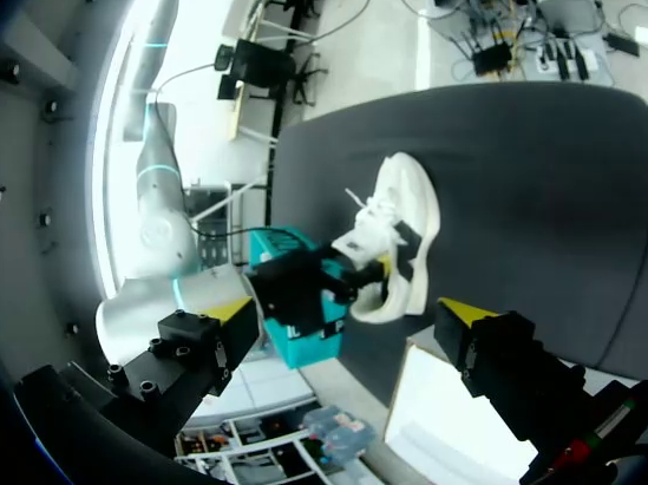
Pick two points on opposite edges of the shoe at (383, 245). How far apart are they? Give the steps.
Real span ≈ 28.4 cm
Edge pixels: (370, 323), (400, 152)
Span in the image = √((400 − 370)² + (323 − 152)²) = 174 px
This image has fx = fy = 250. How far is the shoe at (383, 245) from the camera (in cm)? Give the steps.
Distance = focal length × real span ÷ span in the image = 250 × 28.4 ÷ 174 = 40.8 cm
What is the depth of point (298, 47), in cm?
290.0
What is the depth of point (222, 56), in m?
1.700
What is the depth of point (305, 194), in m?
0.805
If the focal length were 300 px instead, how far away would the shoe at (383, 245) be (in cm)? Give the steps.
Distance = focal length × real span ÷ span in the image = 300 × 28.4 ÷ 174 = 49.0 cm
